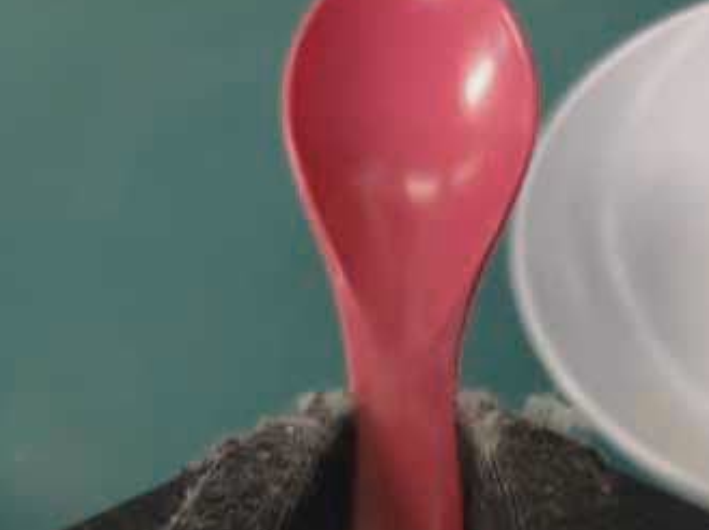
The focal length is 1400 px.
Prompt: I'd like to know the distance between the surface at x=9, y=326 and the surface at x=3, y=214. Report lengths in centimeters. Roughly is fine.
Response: 5 centimetres.

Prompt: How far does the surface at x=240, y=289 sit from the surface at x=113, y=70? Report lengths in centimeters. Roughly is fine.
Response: 11 centimetres.

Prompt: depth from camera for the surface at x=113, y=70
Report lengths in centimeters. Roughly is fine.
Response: 49 centimetres.

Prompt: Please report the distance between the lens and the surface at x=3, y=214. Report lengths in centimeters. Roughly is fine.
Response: 46 centimetres.

